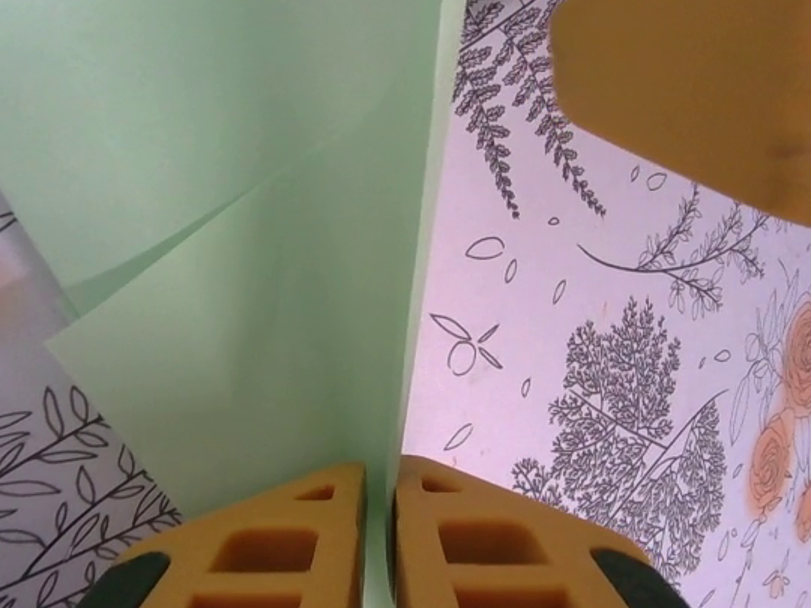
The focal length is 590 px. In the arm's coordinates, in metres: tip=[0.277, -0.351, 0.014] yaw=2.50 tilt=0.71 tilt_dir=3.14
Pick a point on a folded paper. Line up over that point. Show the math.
Folded paper: at (238, 89)
Spot straight below the gripper: (357, 475)
Error right in the image ≈ -0.020 m
Error up in the image ≈ 0.060 m
Image right, in the arm's axes = (cos(yaw), sin(yaw)) = (cos(2.50), sin(2.50)) = (-0.801, 0.598)
Image up, in the arm's axes = (-sin(yaw), cos(yaw)) = (-0.598, -0.801)
Move = error right · image right + error up · image up = -0.020 · (-0.801, 0.598) + 0.060 · (-0.598, -0.801) = (-0.020, -0.060) m
Goal = tip + move = (0.277, -0.351) + (-0.020, -0.060) = (0.257, -0.411) m
Distance to move = √((-0.020)² + (-0.060)²) = 0.063 m
Lined up before moving (within 0.02 m)? 0.063 ≥ 0.02, so no
